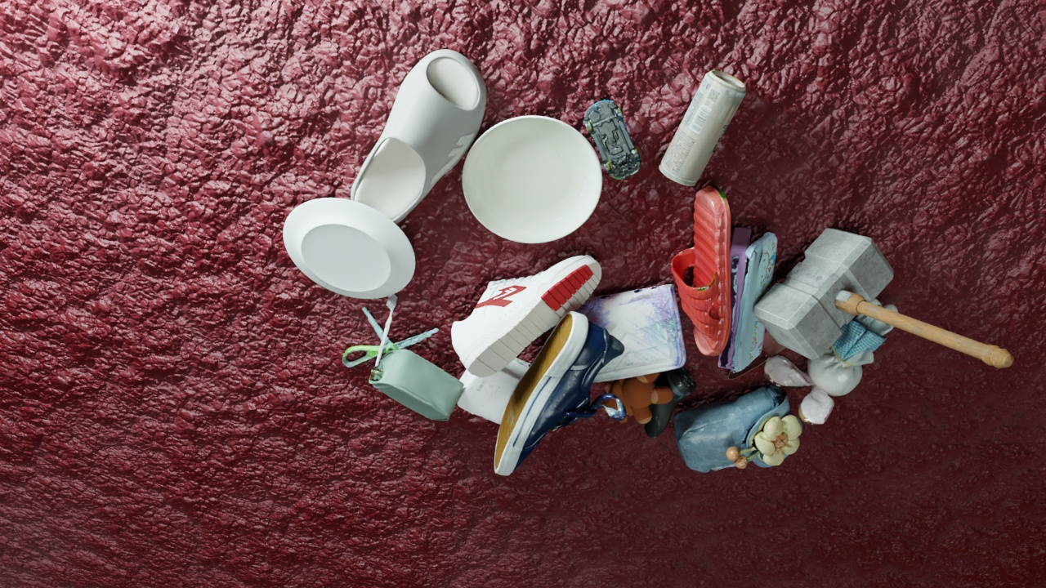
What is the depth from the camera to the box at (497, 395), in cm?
119.1
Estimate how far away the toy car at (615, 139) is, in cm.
95.4
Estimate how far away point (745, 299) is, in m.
1.03
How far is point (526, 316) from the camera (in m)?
1.03
